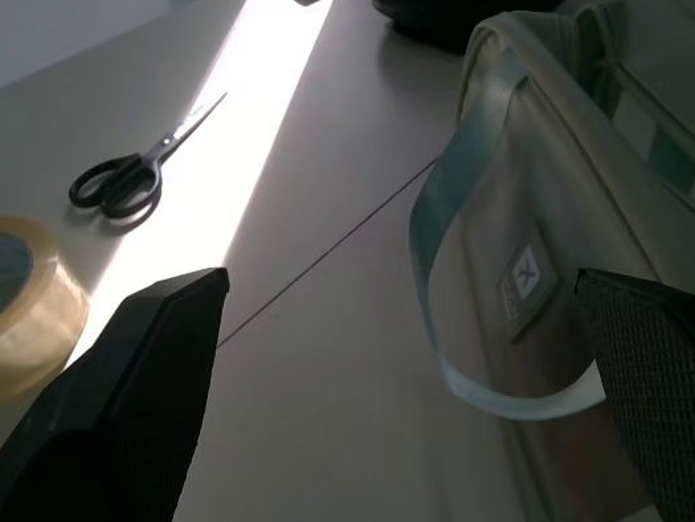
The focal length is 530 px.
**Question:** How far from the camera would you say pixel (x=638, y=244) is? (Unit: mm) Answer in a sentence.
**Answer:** In camera coordinates, pixel (x=638, y=244) has a depth of 143 millimetres.

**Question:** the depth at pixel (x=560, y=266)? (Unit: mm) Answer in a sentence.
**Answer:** Pixel (x=560, y=266) sits 190 millimetres from the camera.

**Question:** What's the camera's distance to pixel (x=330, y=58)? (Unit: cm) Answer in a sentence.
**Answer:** Pixel (x=330, y=58) appears at a camera distance of 50.0 centimetres.

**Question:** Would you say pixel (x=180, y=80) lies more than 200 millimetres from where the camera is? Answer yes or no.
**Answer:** yes

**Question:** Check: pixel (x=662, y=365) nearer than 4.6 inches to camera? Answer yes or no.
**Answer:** yes

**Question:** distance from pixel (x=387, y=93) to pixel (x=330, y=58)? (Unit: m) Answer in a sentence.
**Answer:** Pixel (x=387, y=93) and pixel (x=330, y=58) are 0.082 metres apart.

